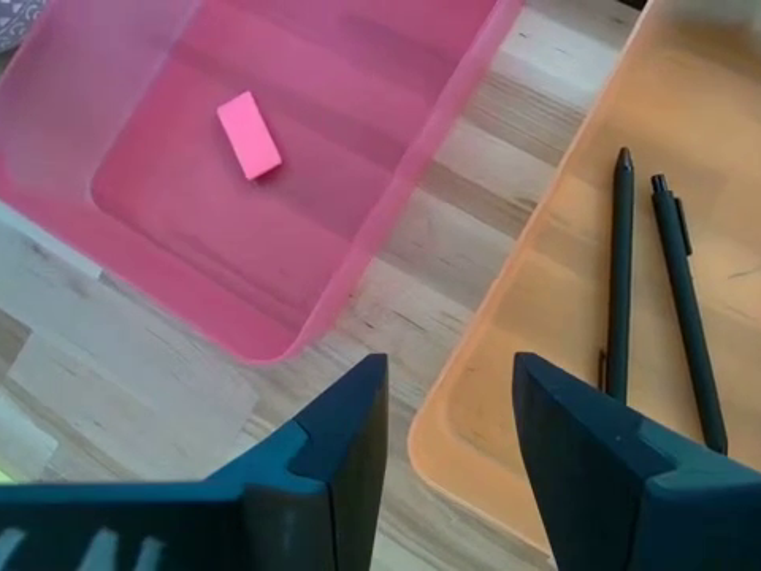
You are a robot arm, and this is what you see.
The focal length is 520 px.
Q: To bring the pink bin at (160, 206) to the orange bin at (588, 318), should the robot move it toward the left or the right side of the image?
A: right
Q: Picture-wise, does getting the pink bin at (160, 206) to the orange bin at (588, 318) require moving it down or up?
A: down
